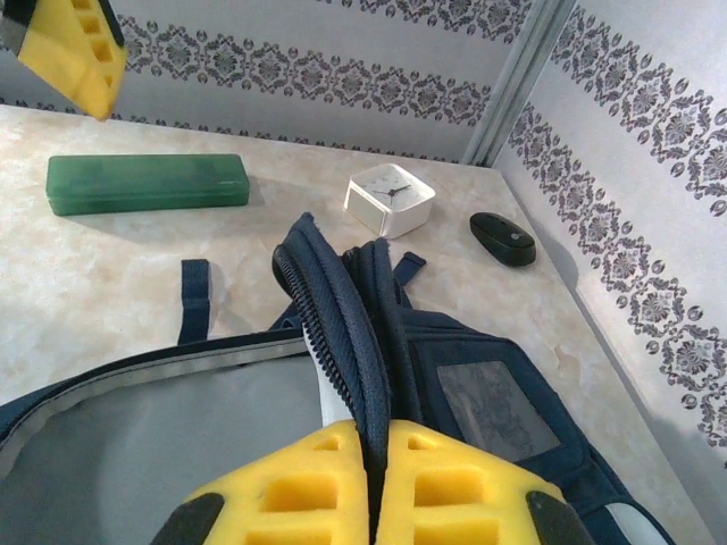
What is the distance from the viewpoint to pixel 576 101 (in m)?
0.574

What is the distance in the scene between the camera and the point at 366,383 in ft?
0.289

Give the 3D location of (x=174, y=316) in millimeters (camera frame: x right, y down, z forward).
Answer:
(-167, 34, 393)

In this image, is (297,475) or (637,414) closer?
(297,475)

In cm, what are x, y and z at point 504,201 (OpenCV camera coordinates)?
(20.8, -11.2, 65.6)

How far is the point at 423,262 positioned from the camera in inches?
20.27

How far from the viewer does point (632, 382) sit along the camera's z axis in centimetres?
46.5

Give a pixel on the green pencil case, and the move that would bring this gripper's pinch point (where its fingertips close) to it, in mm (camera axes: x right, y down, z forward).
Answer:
(148,183), offset (-228, -135, 376)

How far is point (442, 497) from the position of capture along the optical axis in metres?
0.072

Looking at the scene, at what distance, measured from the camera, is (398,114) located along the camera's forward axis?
0.700 metres

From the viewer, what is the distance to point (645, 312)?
45.9 centimetres

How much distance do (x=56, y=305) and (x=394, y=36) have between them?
0.526 metres

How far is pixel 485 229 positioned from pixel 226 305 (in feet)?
1.079

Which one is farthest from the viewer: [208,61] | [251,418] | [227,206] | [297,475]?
[208,61]

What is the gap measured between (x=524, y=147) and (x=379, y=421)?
2.220 feet

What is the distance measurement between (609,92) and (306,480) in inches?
23.48

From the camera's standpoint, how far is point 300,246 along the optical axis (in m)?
0.108

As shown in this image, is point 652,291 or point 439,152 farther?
point 439,152
